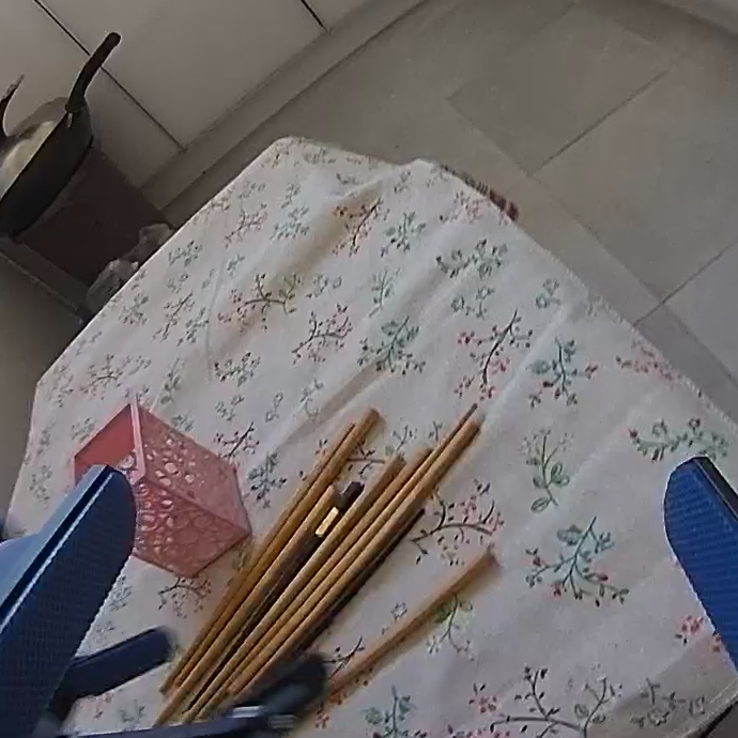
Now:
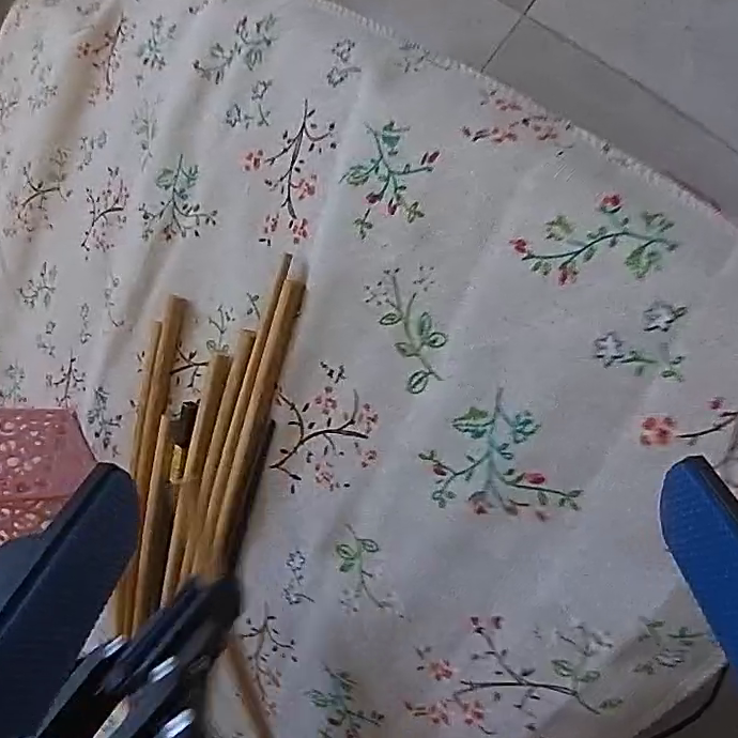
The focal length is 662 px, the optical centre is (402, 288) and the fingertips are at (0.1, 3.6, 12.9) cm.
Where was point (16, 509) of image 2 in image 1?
[182, 507]
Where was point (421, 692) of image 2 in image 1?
[465, 720]
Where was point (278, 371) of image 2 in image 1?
[439, 478]
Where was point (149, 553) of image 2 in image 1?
[268, 584]
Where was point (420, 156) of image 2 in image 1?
[585, 366]
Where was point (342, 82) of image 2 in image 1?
[545, 307]
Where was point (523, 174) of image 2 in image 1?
[646, 393]
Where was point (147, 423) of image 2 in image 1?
[311, 489]
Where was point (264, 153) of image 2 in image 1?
[475, 335]
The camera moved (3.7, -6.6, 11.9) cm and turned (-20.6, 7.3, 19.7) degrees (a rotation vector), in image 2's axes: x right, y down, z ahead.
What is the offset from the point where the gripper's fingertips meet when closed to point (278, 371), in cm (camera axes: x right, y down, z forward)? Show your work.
Same point in image 1: (439, 478)
Lens distortion: small
Corrected for the turn = (439, 478) rotated by (20.6, -7.3, -19.7) degrees = (375, 231)
Shift in y = 231 - 371 = -140 px
Pixels from centre = 231 - 288 = -57 px
Depth = (focal length * move down - pixels from centre * move ahead) / shift = (662 * (-6.6) - (-57) * 11.9) / (-140) = (-4369.2 - (-678.3)) / (-140) = -3690.9 / (-140) = 26.4 cm
Right of the camera = (x - centre x) * depth / focal length = (278 - 402) * 26.4 / 662 = -4.9 cm
Down from the camera = (y - centre y) * depth / focal length = (371 - 288) * 26.4 / 662 = 3.3 cm
From the fingertips = (right, down, depth) - fingertips = (-4.9, 3.3, 26.4) - (0.1, 3.6, 12.9) = (-5.0, -0.3, 13.5) cm
Would the fingertips close on that exact spot? no
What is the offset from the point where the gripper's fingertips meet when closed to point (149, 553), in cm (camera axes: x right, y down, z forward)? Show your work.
Same point in image 1: (268, 584)
Lens distortion: noticeable, but triangulation still works here
Corrected for the turn = (268, 584) rotated by (20.6, -7.3, -19.7) degrees = (258, 375)
Shift in y = 375 - 553 = -178 px
Pixels from centre = 375 - 288 = 87 px
Depth = (focal length * move down - pixels from centre * move ahead) / shift = (662 * (-6.6) - 87 * 11.9) / (-178) = (-4369.2 - 1035.3) / (-178) = -5404.5 / (-178) = 30.4 cm
Right of the camera ≈ -13.1 cm
Down from the camera ≈ 13.7 cm
From the fingertips = (right, down, depth) - fingertips = (-13.1, 13.7, 30.4) - (0.1, 3.6, 12.9) = (-13.2, 10.1, 17.5) cm
Would the fingertips close on that exact spot? no
